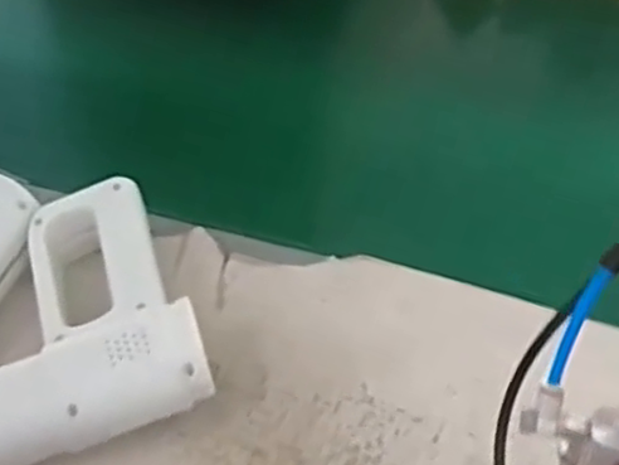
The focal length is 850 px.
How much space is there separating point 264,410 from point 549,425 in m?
0.301

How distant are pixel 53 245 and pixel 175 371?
0.156m

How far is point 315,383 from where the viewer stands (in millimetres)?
583

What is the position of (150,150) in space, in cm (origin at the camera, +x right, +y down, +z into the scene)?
(-21.0, -10.6, 110.3)

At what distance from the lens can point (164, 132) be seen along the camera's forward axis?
1.106 metres

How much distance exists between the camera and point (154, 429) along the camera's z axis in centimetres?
56.0

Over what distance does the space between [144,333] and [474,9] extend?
0.667 m

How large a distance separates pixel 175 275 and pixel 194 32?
50.9 centimetres

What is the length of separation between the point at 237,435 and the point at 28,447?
0.449 ft

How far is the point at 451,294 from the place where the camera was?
1.958ft

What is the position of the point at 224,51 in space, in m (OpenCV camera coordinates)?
(-0.112, -0.233, 1.109)

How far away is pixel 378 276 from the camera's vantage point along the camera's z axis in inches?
24.32

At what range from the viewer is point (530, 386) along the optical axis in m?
0.298

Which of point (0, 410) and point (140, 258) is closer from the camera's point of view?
point (0, 410)

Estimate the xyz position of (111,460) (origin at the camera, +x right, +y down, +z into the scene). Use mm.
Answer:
(-131, 150, 541)

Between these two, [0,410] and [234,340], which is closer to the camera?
[0,410]

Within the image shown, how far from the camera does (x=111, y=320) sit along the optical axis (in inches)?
21.76

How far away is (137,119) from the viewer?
3.509ft

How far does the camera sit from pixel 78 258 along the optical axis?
0.624m

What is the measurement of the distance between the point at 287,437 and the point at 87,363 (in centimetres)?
14.3

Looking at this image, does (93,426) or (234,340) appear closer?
(93,426)
